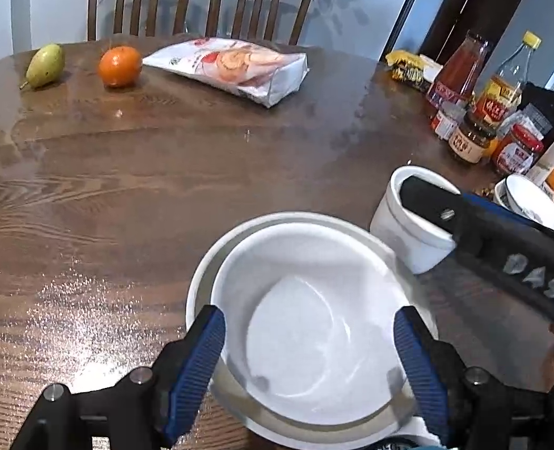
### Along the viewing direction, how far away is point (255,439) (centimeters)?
15.9

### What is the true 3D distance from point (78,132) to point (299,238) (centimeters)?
27.7

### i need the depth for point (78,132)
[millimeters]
296

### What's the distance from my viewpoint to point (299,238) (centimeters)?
19.4

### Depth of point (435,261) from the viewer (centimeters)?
24.5

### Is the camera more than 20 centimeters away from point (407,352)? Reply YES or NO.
NO

